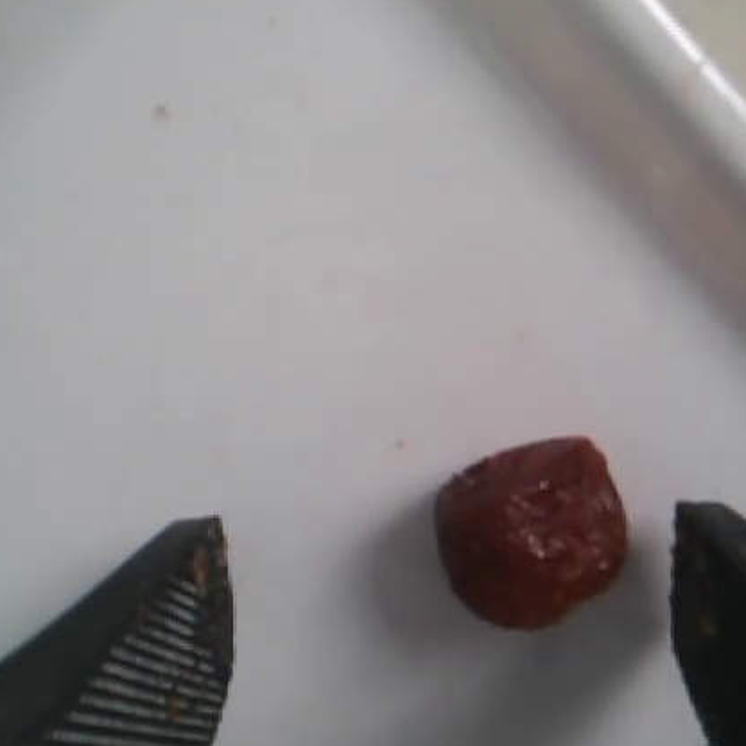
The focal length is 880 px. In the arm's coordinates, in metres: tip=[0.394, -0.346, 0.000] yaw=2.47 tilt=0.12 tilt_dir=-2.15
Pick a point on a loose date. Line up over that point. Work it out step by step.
Loose date: pixel (531, 531)
Going straight down, the gripper lands at: (446, 575)
Error right in the image ≈ 0.010 m
Error up in the image ≈ 0.009 m
Image right, in the arm's axes = (cos(yaw), sin(yaw)) = (cos(2.47), sin(2.47)) = (-0.783, 0.622)
Image up, in the arm's axes = (-sin(yaw), cos(yaw)) = (-0.622, -0.783)
Move = error right × image right + error up × image up = 0.010 × (-0.783, 0.622) + 0.009 × (-0.622, -0.783) = (-0.013, -0.001) m
Goal = tip + move = (0.394, -0.346) + (-0.013, -0.001) = (0.381, -0.347) m
Distance to move = √((-0.013)² + (-0.001)²) = 0.013 m
Lined up before moving (within 0.02 m)? 0.013 < 0.02, so yes
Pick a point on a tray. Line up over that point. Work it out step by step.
Tray: pixel (725, 130)
Going straight down, the gripper lands at: (446, 575)
Error right in the image ≈ 0.036 m
Error up in the image ≈ 0.058 m
Image right, in the arm's axes = (cos(yaw), sin(yaw)) = (cos(2.47), sin(2.47)) = (-0.783, 0.622)
Image up, in the arm's axes = (-sin(yaw), cos(yaw)) = (-0.622, -0.783)
Move = error right × image right + error up × image up = 0.036 × (-0.783, 0.622) + 0.058 × (-0.622, -0.783) = (-0.064, -0.023) m
Goal = tip + move = (0.394, -0.346) + (-0.064, -0.023) = (0.330, -0.369) m
Distance to move = √((-0.064)² + (-0.023)²) = 0.068 m
Lined up before moving (within 0.02 m)? 0.068 ≥ 0.02, so no
